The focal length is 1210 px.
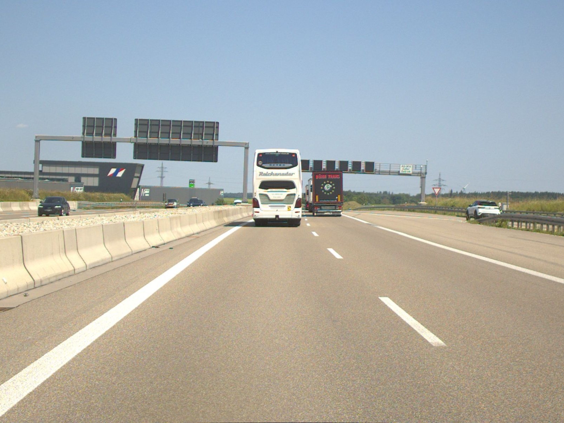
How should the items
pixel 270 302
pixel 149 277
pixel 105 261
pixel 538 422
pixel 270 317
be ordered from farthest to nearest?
1. pixel 105 261
2. pixel 149 277
3. pixel 270 302
4. pixel 270 317
5. pixel 538 422

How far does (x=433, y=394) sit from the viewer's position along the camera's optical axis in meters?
9.31

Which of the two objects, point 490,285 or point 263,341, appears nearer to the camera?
point 263,341

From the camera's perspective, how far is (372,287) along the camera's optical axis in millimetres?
20131

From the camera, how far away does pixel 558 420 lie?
329 inches

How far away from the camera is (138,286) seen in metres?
19.9

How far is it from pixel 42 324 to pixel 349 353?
4.14m

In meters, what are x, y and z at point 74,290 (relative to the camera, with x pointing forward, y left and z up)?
(18.95, 3.26, -1.23)

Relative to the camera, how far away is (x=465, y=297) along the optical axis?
18.3m

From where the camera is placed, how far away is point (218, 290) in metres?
19.2

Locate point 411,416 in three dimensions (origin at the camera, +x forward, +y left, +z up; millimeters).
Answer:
(8380, -896, -1411)

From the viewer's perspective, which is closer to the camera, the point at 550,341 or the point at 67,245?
the point at 550,341

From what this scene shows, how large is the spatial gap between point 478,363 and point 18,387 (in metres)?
4.21

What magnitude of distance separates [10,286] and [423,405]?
10024 mm

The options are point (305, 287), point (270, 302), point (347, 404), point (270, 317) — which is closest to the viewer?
point (347, 404)

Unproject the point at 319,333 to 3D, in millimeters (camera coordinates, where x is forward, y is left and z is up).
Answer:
(13414, -420, -1352)

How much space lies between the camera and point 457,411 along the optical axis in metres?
8.59

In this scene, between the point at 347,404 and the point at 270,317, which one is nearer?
the point at 347,404

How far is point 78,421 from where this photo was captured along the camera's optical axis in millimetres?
8037

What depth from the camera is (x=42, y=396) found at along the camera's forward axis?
358 inches

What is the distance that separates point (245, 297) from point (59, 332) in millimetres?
5051

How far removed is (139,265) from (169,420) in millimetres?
17603

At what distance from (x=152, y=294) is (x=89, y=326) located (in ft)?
14.6
